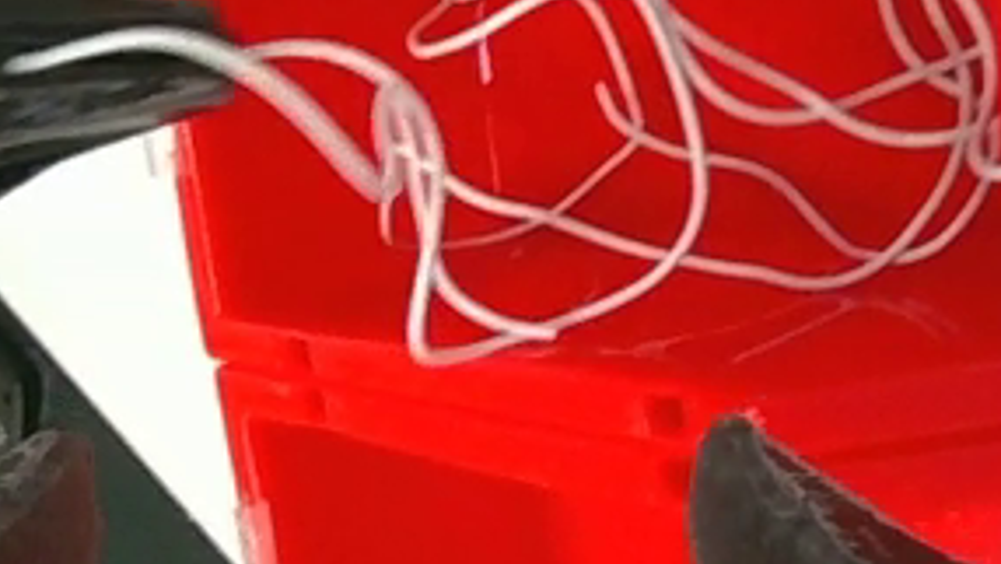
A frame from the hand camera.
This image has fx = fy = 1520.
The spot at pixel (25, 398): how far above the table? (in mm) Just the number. 0
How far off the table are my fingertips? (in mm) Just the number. 146
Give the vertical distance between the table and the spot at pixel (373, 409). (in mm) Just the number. 79
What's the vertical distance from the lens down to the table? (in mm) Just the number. 230
